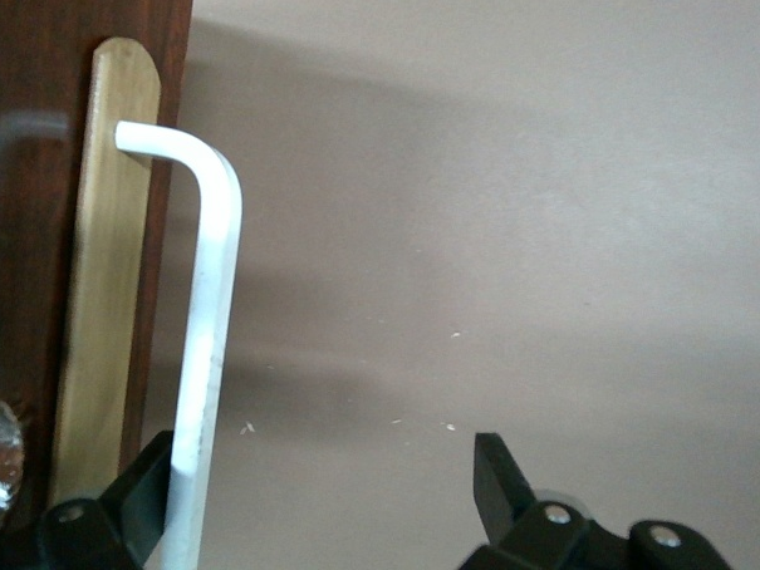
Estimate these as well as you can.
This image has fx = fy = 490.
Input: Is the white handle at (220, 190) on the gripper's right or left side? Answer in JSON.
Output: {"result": "left"}
